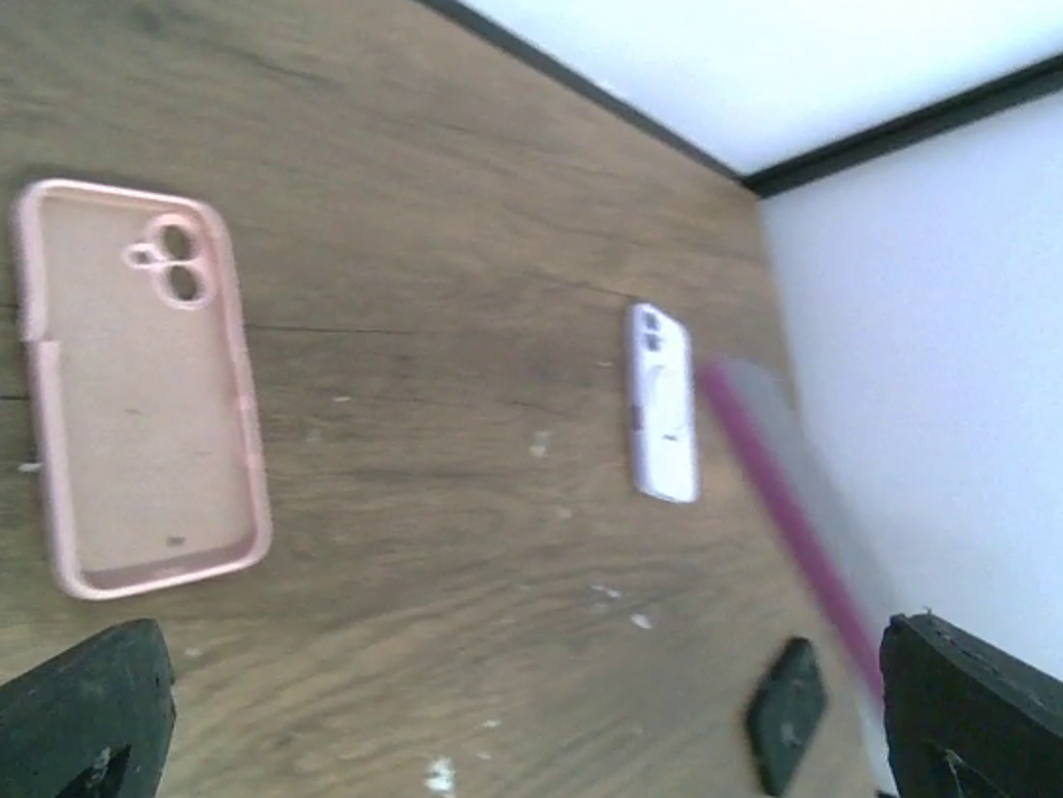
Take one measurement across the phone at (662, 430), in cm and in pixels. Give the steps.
True span ≈ 15.3 cm
Edges: (655, 308), (667, 499)
Span in pixels = √((667 - 655)² + (499 - 308)²) = 191 px
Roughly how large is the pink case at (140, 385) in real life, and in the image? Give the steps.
True span ≈ 15.5 cm
Edges: (115, 189), (167, 585)
Span in pixels = √((167 - 115)² + (585 - 189)²) = 399 px
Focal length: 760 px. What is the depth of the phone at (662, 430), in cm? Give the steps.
Depth = focal length × true span / span in pixels = 760 × 15.3 / 191 = 60.9 cm
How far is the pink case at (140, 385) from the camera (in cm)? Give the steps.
Depth = focal length × true span / span in pixels = 760 × 15.5 / 399 = 29.5 cm
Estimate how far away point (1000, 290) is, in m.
0.790
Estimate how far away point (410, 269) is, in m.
0.421
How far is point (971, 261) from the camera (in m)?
0.808
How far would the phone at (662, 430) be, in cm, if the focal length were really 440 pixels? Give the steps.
Depth = focal length × true span / span in pixels = 440 × 15.3 / 191 = 35.2 cm
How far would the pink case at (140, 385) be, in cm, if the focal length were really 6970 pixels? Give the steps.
Depth = focal length × true span / span in pixels = 6970 × 15.5 / 399 = 270.8 cm
